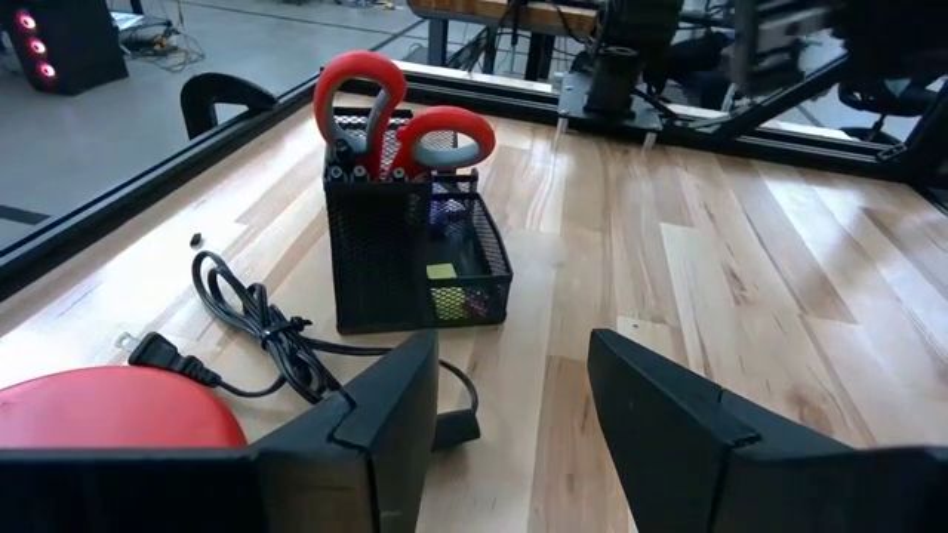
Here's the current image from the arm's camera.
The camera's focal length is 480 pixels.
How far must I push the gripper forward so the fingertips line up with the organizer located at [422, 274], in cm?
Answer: Approximately 15.8 cm.
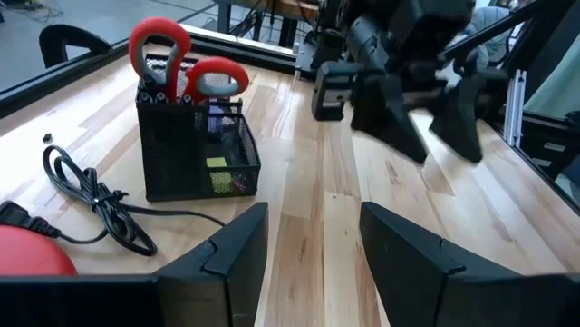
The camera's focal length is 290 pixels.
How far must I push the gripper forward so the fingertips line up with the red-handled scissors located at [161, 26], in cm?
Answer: Approximately 10.3 cm.
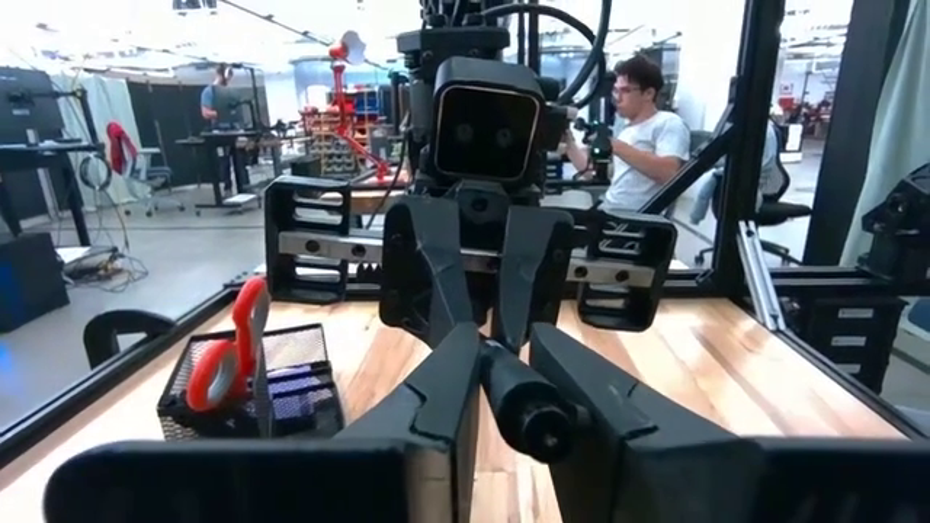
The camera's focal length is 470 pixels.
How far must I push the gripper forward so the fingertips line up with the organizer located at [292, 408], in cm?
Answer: Approximately 24.4 cm.
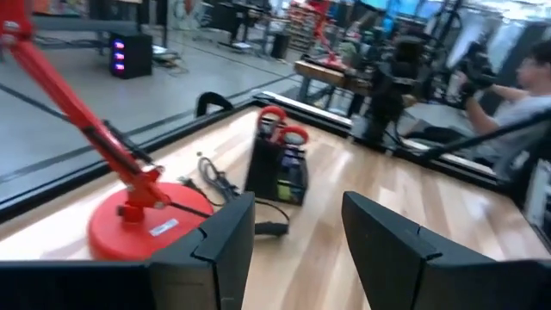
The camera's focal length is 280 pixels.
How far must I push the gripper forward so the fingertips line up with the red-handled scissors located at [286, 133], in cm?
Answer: Approximately 29.2 cm.
